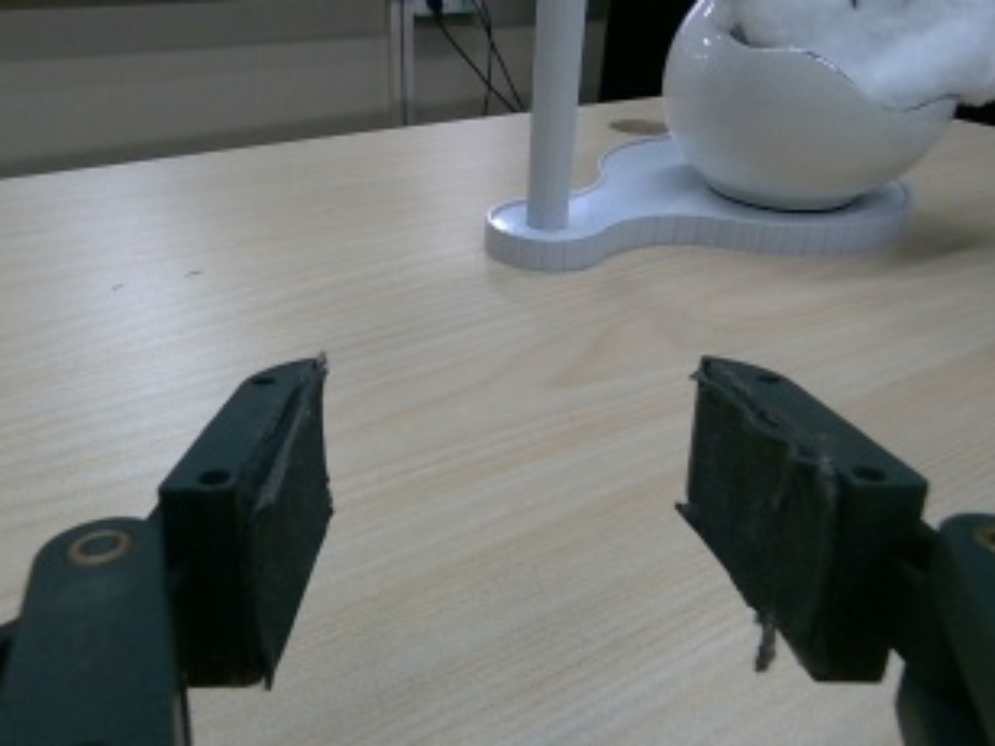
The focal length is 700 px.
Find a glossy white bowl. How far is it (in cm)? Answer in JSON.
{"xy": [789, 140], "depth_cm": 31.4}
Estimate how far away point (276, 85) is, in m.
1.561
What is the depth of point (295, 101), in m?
1.600
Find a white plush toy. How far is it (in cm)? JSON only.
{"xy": [915, 30], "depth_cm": 31.4}
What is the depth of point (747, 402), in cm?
9.0
